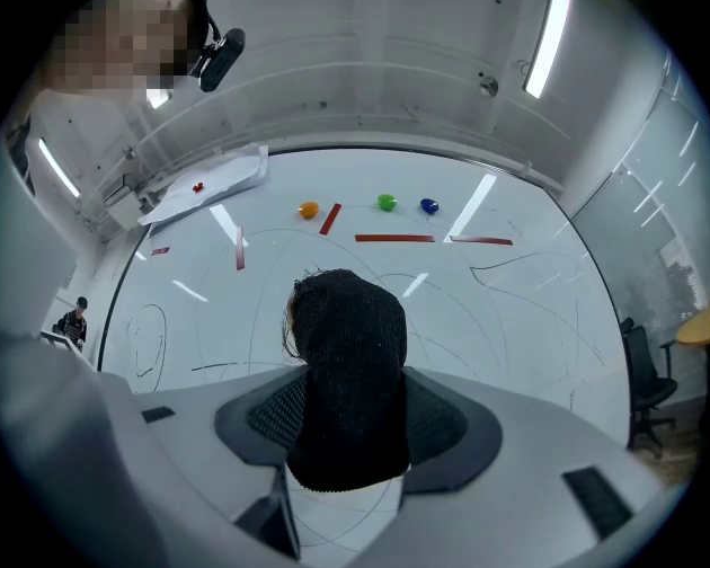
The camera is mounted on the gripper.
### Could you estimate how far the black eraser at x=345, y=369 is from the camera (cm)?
9.2 cm

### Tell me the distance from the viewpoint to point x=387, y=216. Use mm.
229 mm

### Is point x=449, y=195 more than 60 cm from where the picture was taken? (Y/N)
N

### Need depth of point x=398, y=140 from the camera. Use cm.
111.1 cm

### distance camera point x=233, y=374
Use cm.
13.3 cm

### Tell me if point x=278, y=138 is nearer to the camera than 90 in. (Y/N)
Y

